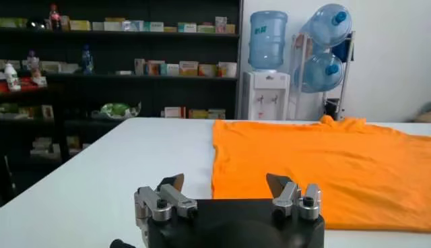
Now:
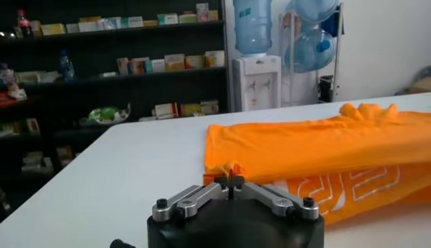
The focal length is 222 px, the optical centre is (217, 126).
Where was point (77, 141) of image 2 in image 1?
[85, 132]
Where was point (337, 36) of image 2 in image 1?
[346, 61]
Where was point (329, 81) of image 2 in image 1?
[335, 104]
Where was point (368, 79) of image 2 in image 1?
[374, 107]
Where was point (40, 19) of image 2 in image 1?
[68, 15]
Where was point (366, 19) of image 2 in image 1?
[377, 49]
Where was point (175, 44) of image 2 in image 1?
[191, 51]
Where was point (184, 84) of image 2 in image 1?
[194, 90]
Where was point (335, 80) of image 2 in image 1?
[341, 104]
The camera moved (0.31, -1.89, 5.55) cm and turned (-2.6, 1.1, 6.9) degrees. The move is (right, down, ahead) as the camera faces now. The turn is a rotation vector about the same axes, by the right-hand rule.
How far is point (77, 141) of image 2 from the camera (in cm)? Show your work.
Same point in image 1: (85, 132)
Lens distortion: small
With the camera's turn undone = (85, 132) rotated by (2.6, -1.1, -6.9) degrees = (81, 138)
Shift in x = 81 − 77 = 4 px, too small to triangulate
Estimated depth ≈ 198.9 cm
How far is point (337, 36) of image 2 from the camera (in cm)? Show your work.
Same point in image 1: (346, 61)
Lens distortion: small
With the camera's turn undone = (346, 61) rotated by (2.6, -1.1, -6.9) degrees = (333, 36)
Shift in x = 333 − 337 = -4 px, too small to triangulate
Estimated depth ≈ 153.3 cm
